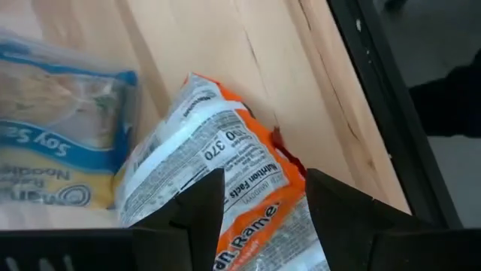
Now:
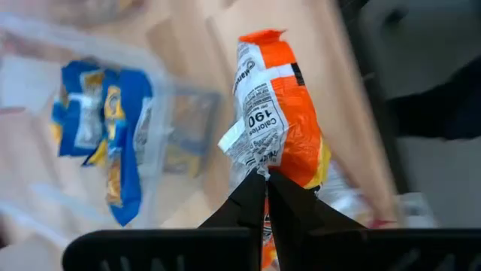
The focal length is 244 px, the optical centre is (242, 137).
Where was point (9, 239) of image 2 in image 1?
out of view
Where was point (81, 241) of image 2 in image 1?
on the gripper
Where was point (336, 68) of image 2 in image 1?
[299, 22]
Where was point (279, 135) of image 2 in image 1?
moved
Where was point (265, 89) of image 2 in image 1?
moved
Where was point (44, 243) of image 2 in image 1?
out of view
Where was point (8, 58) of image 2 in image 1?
out of view
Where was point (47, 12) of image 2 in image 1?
out of view
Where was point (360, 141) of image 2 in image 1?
[349, 142]
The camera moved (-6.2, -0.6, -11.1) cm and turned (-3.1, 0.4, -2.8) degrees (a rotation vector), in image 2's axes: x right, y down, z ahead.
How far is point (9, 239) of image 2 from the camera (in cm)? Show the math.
Same point in image 1: out of view, so can't triangulate
Depth ≈ 49.4 cm
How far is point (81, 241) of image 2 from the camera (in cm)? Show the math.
Same point in image 1: it moves with the camera, so can't triangulate
Depth ≈ 3.5 cm
